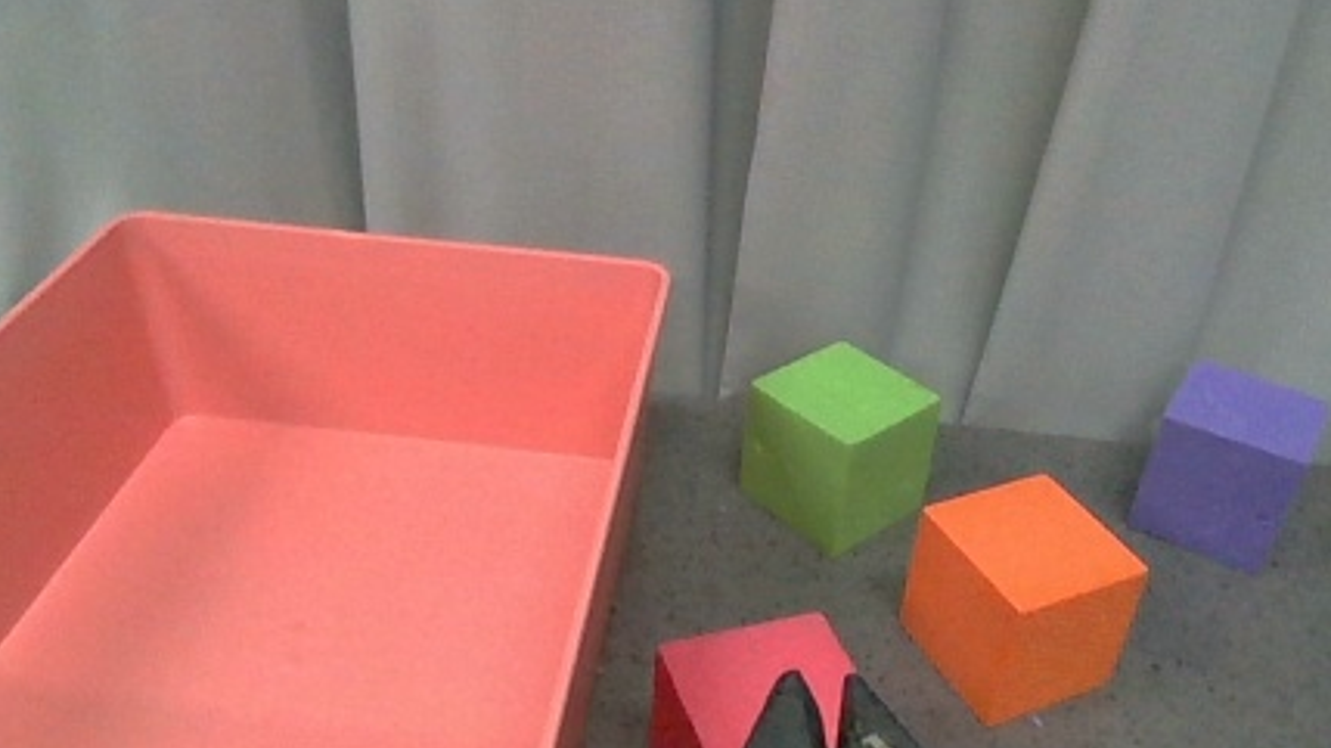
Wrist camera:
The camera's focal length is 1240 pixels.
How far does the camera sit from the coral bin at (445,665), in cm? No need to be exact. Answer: 48 cm.
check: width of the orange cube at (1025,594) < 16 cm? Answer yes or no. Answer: Yes.
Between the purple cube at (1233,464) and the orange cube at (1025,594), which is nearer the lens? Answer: The orange cube.
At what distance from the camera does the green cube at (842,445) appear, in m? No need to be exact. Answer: 0.52 m.
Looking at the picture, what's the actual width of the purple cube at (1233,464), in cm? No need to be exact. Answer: 6 cm.
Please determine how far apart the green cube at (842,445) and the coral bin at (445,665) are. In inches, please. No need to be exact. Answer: 7 in.
